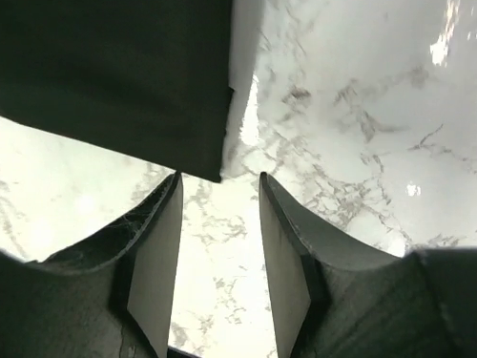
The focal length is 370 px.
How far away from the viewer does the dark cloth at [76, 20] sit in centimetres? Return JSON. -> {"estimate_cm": 18.2}
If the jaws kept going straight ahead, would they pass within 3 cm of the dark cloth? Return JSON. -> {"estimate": false}
